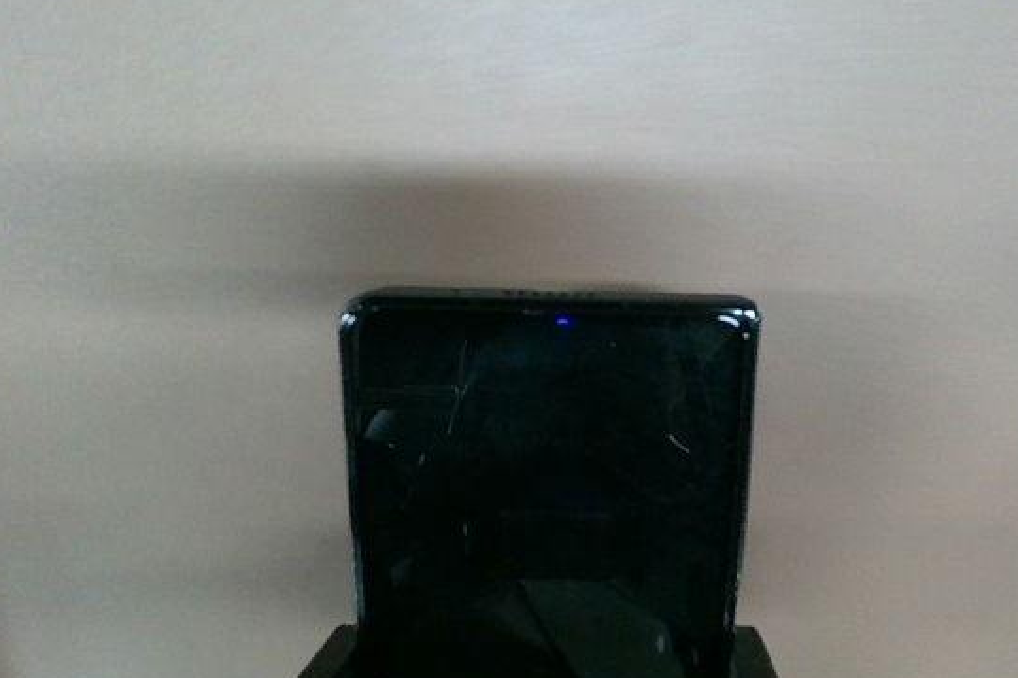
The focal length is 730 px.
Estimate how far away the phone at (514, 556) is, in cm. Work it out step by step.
Actual span ≈ 6.9 cm
Endpoints: (356, 556), (739, 556)
Span in the image = 739 - 356 = 383 px
Depth = focal length * actual span / span in the image = 730 * 6.9 / 383 = 13.2 cm
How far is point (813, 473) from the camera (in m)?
0.184
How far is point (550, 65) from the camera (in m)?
0.149
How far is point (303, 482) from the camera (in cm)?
17.7
